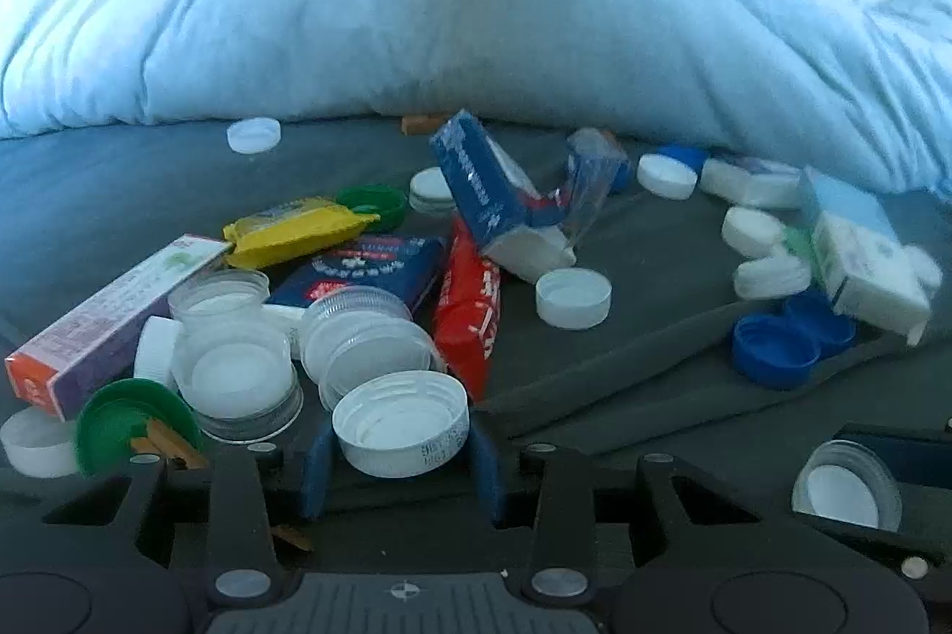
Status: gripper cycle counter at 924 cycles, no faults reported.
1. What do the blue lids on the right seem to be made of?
They seem to be made of plastic.
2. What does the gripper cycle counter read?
The gripper cycle counter reads 924 cycles.
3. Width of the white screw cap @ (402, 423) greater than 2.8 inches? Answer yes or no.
No
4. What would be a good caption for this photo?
A robotic gripper reaches into a scatter of bottle caps, small boxes and packets on a dark cloth.
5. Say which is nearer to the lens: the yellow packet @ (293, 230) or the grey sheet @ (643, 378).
The grey sheet
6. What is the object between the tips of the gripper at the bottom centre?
It is a round white cap with ridged sides and some printing on it.
